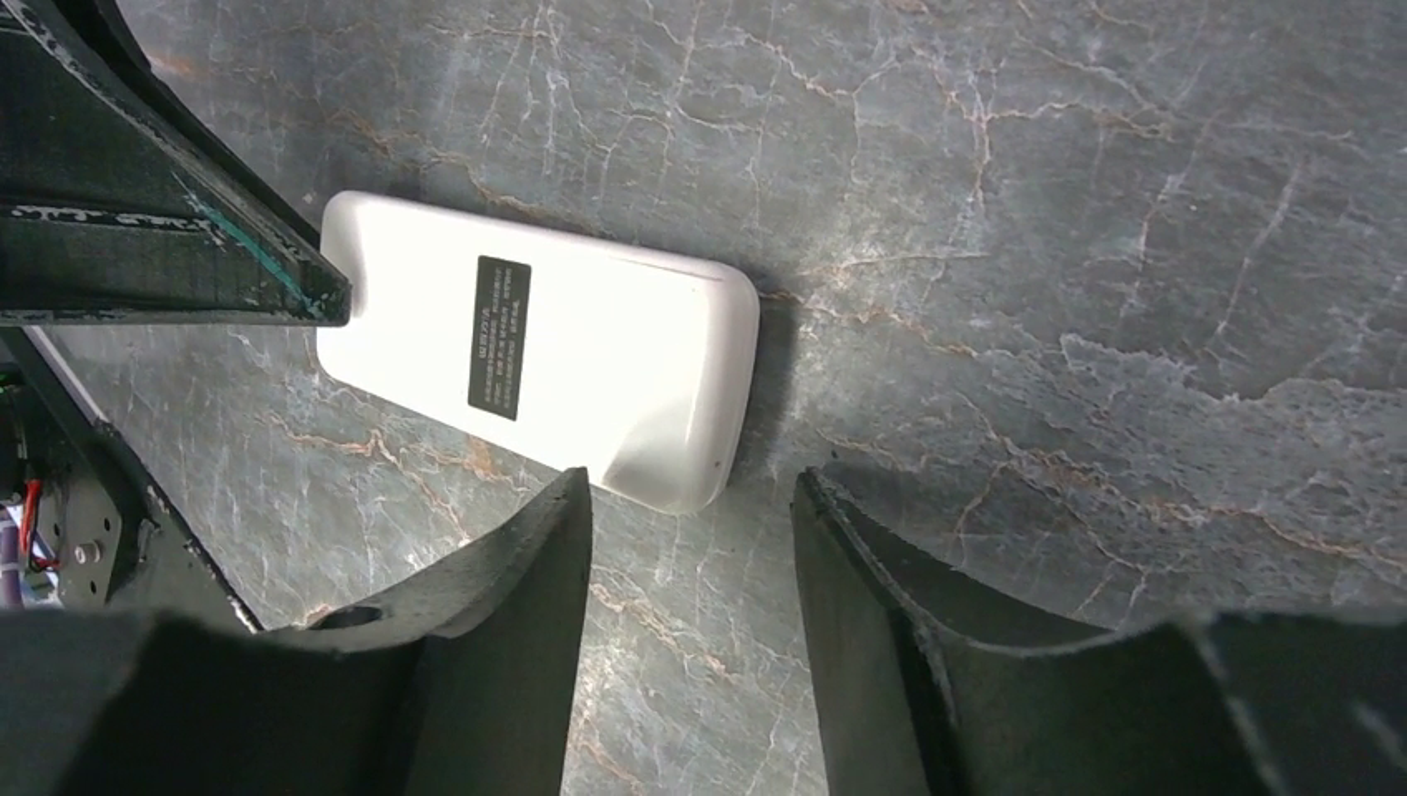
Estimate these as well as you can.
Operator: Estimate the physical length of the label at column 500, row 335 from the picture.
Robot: It's 3.6 centimeters long.
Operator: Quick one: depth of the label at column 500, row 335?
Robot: That's 16.8 centimeters.
